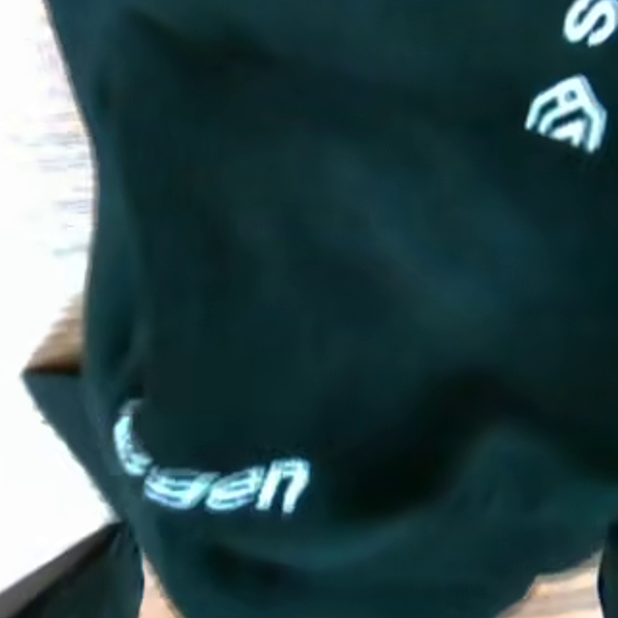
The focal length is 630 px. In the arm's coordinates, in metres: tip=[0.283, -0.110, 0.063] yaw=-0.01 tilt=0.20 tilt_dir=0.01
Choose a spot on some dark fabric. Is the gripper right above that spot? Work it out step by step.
Dark fabric: pixel (449, 326)
Spot straight below the gripper: (315, 339)
Error right in the image ≈ 0.036 m
Error up in the image ≈ 0.000 m
Image right, in the arm's axes = (cos(yaw), sin(yaw)) = (cos(-0.01), sin(-0.01)) = (1.000, -0.010)
Image up, in the arm's axes = (-sin(yaw), cos(yaw)) = (0.010, 1.000)
Move = error right × image right + error up × image up = 0.036 × (1.000, -0.010) + 0.000 × (0.010, 1.000) = (0.036, 0.000) m
New position = tip + move = (0.283, -0.110) + (0.036, 0.000) = (0.319, -0.110) m
Length of the move = √(0.036² + 0.000²) = 0.036 m
Lined up (within 0.02 m)? 0.036 ≥ 0.02, so no
